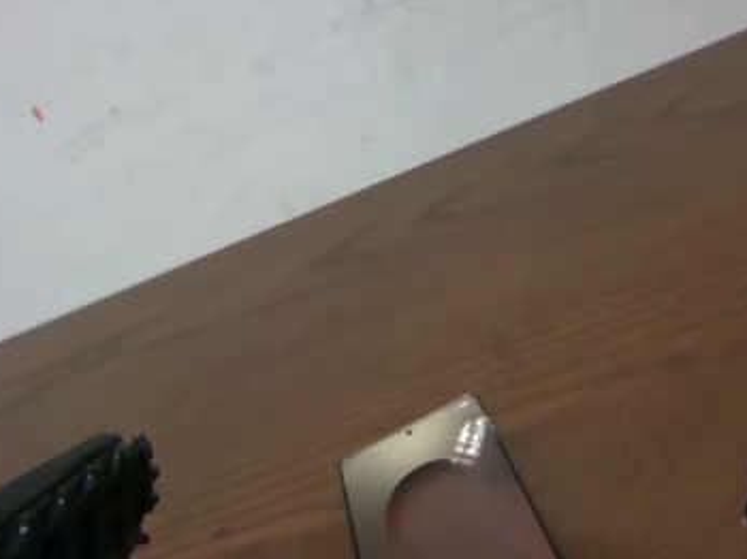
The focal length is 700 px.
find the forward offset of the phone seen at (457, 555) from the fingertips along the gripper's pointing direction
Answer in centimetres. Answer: Roughly 12.3 cm.
